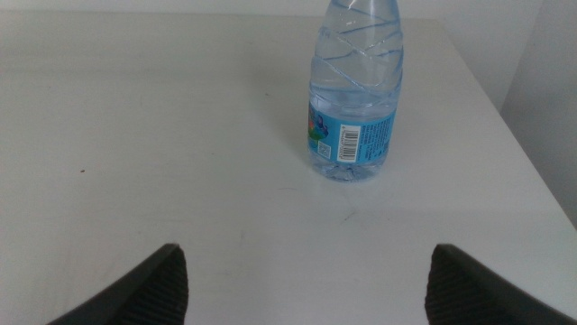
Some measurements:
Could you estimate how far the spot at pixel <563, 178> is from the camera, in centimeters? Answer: about 50.8 centimeters
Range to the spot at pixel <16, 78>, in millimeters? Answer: about 431 millimeters
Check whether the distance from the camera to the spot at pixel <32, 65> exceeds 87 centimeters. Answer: no
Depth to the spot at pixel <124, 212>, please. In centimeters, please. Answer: about 29.2 centimeters
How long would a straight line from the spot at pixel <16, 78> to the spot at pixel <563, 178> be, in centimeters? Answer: about 64.1 centimeters
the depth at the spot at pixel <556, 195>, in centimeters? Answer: about 51.9 centimeters
